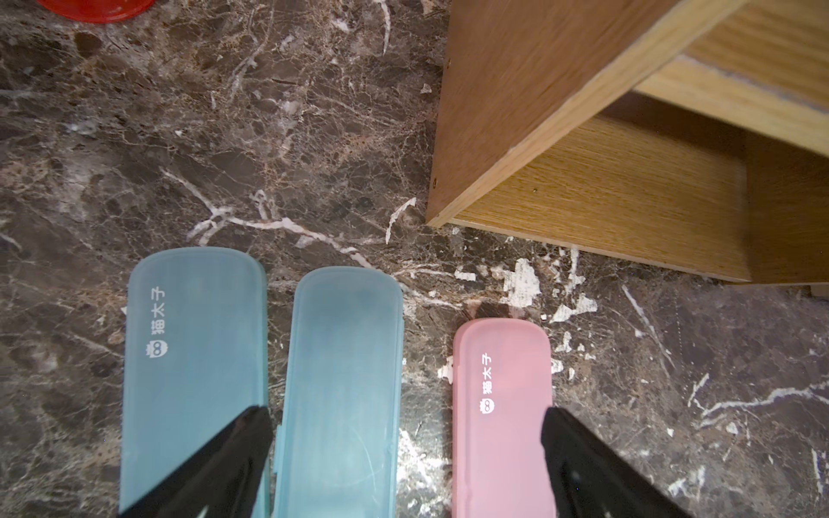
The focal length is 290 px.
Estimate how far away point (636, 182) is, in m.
0.26
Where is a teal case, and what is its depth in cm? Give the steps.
Pixel: (335, 459)
Edge pixels: (286, 391), (399, 396)
Apparent size = √((399 - 286)² + (396 - 391)²) = 113 px
True size ≈ 7.4 cm
Distance = focal length × true size / apparent size = 290 × 7.4 / 113 = 19.0 cm
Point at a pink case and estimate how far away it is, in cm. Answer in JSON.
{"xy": [499, 466], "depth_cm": 20.3}
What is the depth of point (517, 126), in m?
0.11
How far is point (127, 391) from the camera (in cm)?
16.7
